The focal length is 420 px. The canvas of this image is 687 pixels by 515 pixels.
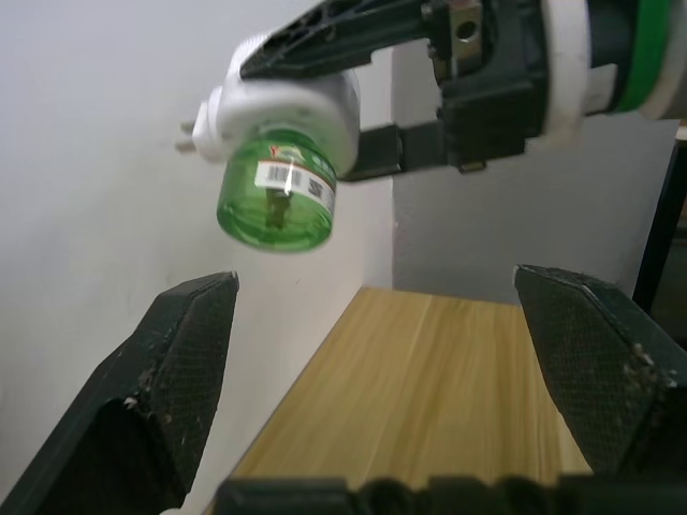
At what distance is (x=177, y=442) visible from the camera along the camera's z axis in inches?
2.66

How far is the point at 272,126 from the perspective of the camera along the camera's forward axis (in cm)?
14.3

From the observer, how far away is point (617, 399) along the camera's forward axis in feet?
0.22

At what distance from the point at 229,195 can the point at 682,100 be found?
0.459 feet

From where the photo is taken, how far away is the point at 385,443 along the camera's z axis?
35.8cm

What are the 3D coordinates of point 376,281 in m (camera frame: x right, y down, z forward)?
(0.055, 0.040, 0.680)

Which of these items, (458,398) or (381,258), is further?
(381,258)

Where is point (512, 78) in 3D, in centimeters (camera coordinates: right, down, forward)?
(4.9, -5.1, 12.1)

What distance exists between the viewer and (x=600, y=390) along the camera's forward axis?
7.2cm

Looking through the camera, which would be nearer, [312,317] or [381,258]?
[312,317]

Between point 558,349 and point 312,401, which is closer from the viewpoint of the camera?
point 558,349

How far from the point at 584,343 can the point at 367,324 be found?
46.3 centimetres

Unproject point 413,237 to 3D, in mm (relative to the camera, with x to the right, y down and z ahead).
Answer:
(125, -33, 739)

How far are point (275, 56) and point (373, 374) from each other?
363 millimetres

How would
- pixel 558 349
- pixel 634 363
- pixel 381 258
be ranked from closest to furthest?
pixel 634 363
pixel 558 349
pixel 381 258

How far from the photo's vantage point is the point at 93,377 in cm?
6.4

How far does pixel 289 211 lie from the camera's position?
5.46 inches

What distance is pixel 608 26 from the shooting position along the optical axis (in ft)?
0.39

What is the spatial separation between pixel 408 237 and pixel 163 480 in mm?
692

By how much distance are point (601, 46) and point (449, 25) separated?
0.143 feet

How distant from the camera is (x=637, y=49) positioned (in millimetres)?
119

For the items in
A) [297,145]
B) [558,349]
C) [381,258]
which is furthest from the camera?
[381,258]

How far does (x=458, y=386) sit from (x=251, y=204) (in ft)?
1.13
